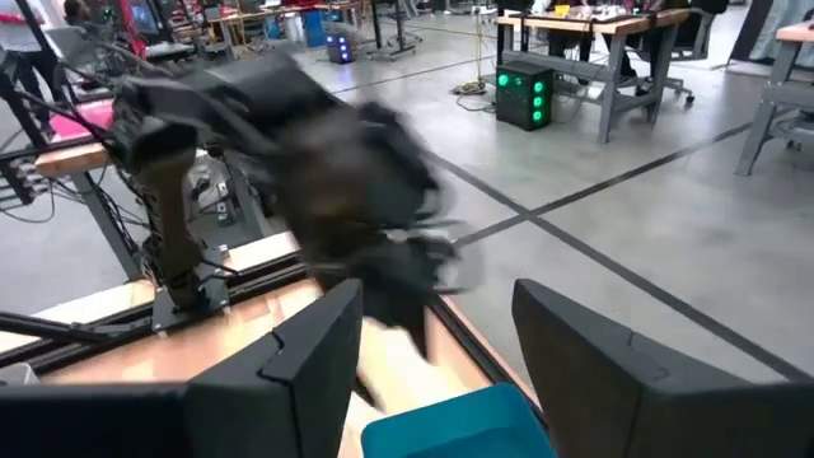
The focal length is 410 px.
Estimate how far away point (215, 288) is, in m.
0.75
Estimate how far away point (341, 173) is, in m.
0.24
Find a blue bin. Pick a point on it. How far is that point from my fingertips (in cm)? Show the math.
Where the fingertips would meet: pixel (445, 296), depth ≈ 10.9 cm
Blue bin: pixel (481, 425), depth ≈ 49.2 cm
Ahead = object depth − fingertip depth = 49.2 − 10.9 = 38.3 cm
Right of the fingertips ≈ 8.1 cm
Down from the fingertips ≈ 22.0 cm
Total distance = √(ahead² + right² + down²) = √(38.3² + 8.1² + 22.0²) = 44.9 cm
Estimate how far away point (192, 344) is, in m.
0.67
